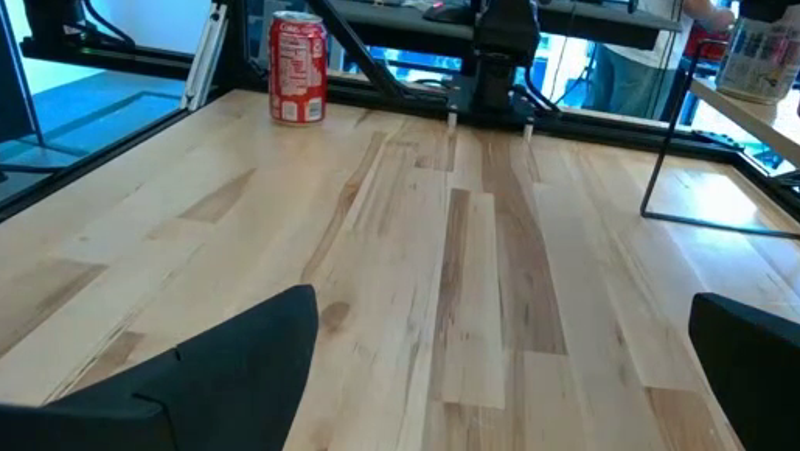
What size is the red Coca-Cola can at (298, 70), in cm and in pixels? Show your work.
True size ≈ 12.2 cm
Endpoints: (298, 13), (298, 123)
Apparent size = 123 − 13 = 110 px
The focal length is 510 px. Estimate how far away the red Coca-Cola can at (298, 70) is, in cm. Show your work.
Distance = focal length × true size ÷ apparent size = 510 × 12.2 ÷ 110 = 56.6 cm
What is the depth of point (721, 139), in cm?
77.5
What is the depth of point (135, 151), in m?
0.487
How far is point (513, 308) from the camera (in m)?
0.364
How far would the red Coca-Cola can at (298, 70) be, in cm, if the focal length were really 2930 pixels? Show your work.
Distance = focal length × true size ÷ apparent size = 2930 × 12.2 ÷ 110 = 325.0 cm
